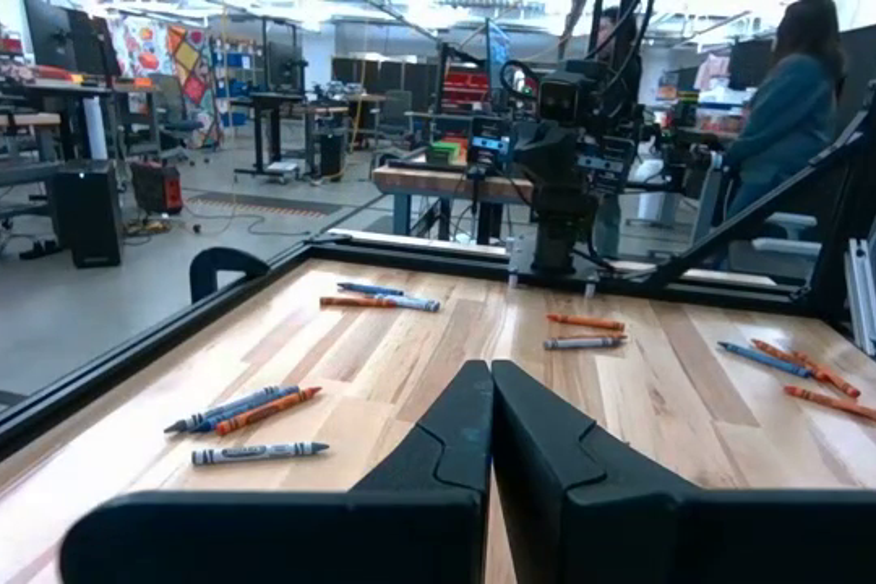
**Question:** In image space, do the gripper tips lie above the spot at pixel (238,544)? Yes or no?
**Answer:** Yes

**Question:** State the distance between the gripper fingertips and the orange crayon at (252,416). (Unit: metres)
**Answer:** 0.348 m

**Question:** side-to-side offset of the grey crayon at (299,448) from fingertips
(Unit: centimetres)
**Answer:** 11.5 cm left

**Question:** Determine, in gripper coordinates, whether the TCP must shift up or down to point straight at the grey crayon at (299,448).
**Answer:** Down

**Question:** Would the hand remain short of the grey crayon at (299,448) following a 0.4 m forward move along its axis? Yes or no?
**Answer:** No

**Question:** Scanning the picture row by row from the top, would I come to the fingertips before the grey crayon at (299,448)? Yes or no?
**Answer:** Yes

